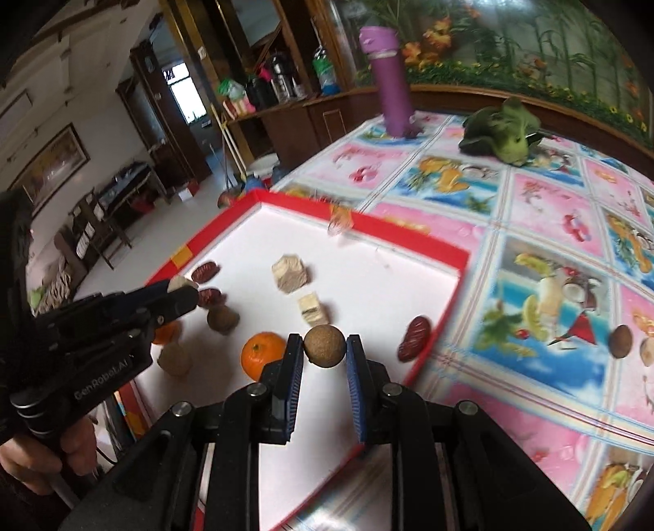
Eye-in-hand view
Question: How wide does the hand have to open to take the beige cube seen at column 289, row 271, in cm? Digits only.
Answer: 2.4

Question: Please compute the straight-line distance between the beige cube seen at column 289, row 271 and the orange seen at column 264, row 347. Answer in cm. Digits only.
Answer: 6.6

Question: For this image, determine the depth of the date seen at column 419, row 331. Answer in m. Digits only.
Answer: 0.140

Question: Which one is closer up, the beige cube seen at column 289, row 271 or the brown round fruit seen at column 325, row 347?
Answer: brown round fruit

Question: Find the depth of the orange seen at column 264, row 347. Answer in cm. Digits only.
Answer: 13.9

